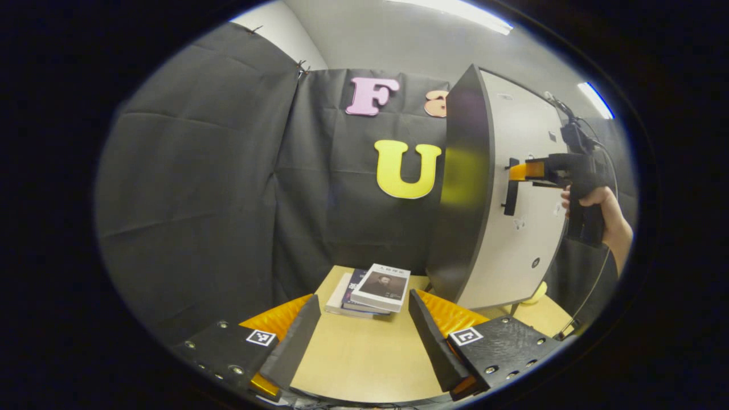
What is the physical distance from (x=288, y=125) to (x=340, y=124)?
29.6cm

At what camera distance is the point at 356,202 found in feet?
2.94

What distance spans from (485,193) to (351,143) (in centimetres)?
72.5

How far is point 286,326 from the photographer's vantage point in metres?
0.09

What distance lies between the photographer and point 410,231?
35.11 inches

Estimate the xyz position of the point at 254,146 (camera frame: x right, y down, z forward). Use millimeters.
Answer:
(-506, -326, 690)

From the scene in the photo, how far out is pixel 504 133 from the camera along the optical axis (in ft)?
1.05

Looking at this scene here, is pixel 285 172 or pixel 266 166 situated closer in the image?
pixel 266 166

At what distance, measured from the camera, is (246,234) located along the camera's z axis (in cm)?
68.7

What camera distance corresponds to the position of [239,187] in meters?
0.65

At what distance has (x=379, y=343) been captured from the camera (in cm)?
42.0

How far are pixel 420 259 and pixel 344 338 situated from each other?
0.62 m

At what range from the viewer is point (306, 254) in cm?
89.8

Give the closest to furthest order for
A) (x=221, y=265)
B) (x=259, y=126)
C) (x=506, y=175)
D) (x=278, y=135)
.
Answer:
(x=506, y=175)
(x=221, y=265)
(x=259, y=126)
(x=278, y=135)

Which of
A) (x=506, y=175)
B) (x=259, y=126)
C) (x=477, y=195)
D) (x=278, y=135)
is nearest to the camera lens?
(x=506, y=175)

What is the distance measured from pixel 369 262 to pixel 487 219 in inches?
27.19

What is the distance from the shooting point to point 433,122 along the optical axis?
0.87 m

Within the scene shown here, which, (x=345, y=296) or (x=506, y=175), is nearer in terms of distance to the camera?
(x=506, y=175)

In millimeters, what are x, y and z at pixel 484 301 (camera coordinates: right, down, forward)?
(382, 334, 404)

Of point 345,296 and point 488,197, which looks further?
point 345,296

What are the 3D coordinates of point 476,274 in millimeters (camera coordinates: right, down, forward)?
(304, 203, 388)

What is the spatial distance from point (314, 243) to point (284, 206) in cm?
26.8

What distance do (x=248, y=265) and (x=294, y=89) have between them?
1.15 m
